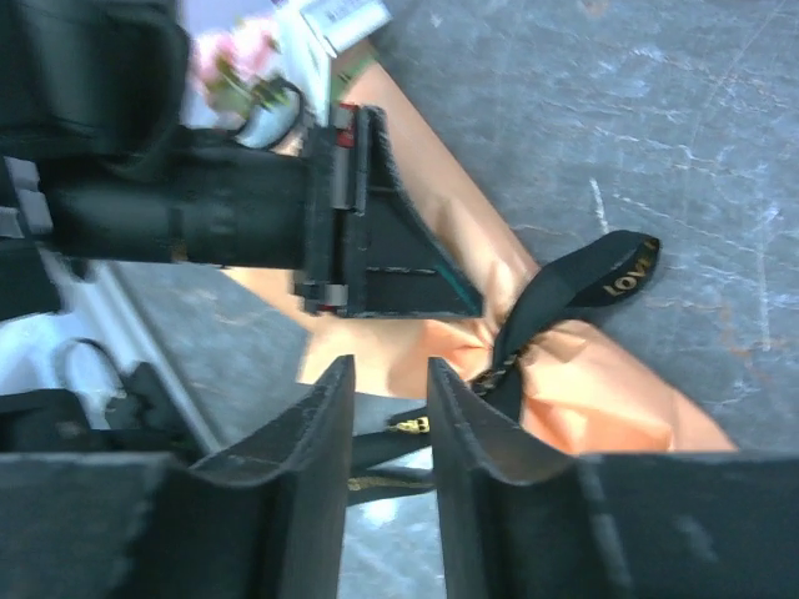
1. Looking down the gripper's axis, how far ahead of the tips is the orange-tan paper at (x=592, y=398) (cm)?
~3.5 centimeters
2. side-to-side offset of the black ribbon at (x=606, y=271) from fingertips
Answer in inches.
4.6 inches right
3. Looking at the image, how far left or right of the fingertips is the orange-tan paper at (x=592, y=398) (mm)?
97 millimeters right
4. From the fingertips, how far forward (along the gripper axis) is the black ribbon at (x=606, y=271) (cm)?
~10.4 centimeters
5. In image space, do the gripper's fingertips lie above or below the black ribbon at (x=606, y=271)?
below
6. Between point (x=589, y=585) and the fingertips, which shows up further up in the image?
the fingertips
